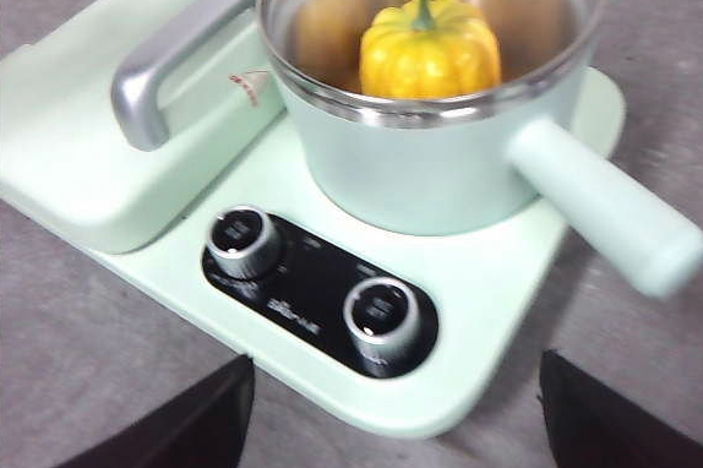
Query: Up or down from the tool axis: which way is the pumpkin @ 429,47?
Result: Up
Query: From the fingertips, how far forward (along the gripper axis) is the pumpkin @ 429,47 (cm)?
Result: Approximately 20.3 cm
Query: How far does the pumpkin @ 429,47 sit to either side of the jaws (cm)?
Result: 1.8 cm right
